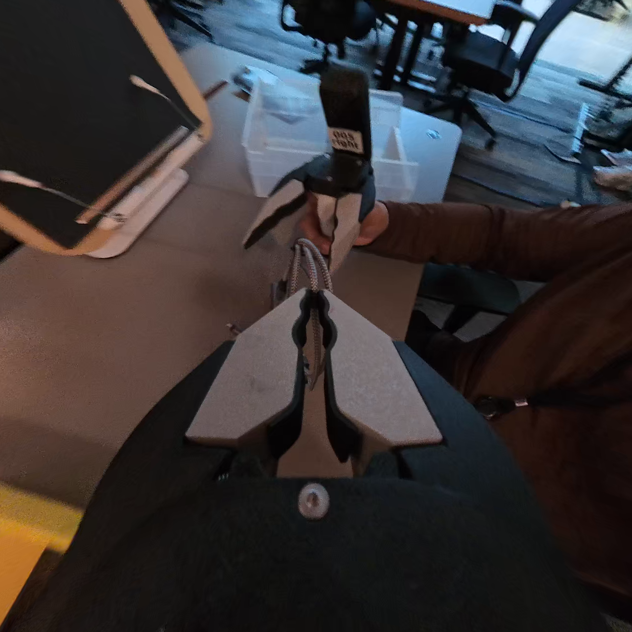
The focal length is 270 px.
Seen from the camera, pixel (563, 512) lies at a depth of 30.1 centimeters.
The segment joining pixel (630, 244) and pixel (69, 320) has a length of 74.2 centimeters.
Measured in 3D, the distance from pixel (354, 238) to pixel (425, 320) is 41.5 centimeters.
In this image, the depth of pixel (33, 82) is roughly 26.9 centimeters.
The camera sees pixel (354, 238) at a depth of 26.6 centimeters.
